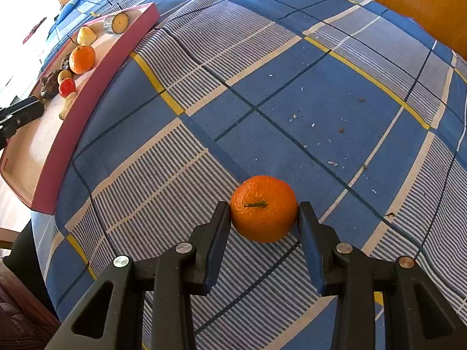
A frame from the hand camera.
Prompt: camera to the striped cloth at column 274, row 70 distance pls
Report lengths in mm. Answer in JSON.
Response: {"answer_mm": 195}

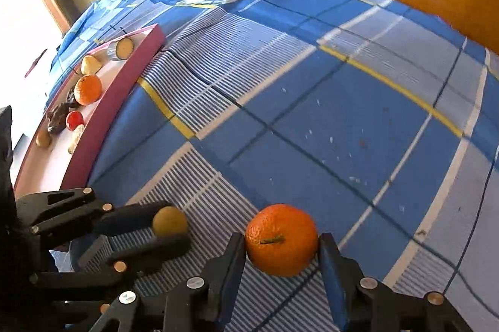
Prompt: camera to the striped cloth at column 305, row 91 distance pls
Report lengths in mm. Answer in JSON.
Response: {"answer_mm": 190}

